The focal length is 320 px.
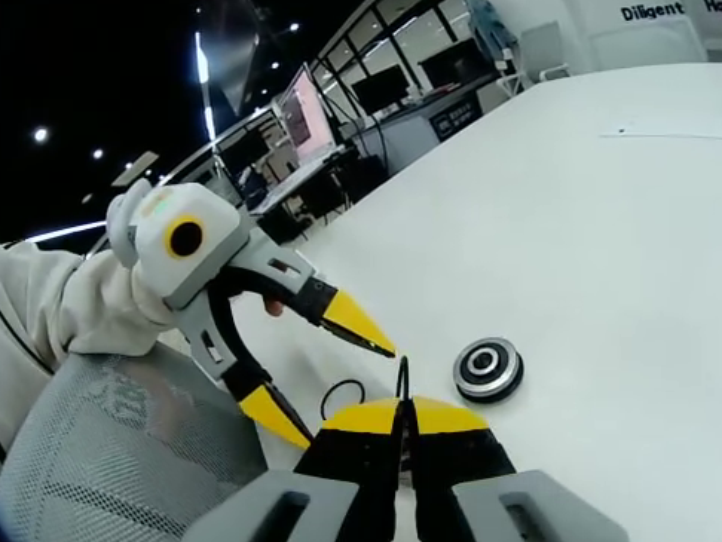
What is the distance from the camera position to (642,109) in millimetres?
312

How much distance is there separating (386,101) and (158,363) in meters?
2.765

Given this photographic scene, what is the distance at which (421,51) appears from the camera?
10.958 feet

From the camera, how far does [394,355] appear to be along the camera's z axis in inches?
6.90

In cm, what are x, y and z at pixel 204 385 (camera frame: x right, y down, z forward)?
(-18.3, 13.3, 31.5)

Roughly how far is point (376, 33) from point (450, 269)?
187.92 inches

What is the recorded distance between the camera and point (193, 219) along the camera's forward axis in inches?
6.54

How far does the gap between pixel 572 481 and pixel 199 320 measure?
0.764 feet

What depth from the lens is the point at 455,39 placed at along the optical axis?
2828 millimetres

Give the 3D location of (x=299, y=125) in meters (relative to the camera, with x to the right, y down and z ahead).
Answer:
(-0.195, -0.433, 0.866)

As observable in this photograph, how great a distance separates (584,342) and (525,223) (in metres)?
0.165

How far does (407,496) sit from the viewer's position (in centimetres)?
14.6

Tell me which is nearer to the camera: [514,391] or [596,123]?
[514,391]

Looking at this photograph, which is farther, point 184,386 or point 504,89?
point 504,89

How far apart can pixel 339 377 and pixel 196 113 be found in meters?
5.214

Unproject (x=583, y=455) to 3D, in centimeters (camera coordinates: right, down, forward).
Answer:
(10.5, 9.5, 10.7)

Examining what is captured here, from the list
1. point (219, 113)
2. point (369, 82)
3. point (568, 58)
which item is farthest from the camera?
point (219, 113)

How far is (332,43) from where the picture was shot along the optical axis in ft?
13.340

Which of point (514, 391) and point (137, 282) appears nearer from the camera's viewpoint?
point (514, 391)

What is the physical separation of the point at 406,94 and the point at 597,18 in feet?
6.020

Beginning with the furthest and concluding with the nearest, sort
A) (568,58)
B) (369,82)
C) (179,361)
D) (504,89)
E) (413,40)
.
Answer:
1. (413,40)
2. (369,82)
3. (504,89)
4. (568,58)
5. (179,361)

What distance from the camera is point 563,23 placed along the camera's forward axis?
1.275 metres

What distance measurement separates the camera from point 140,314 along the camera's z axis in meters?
0.228
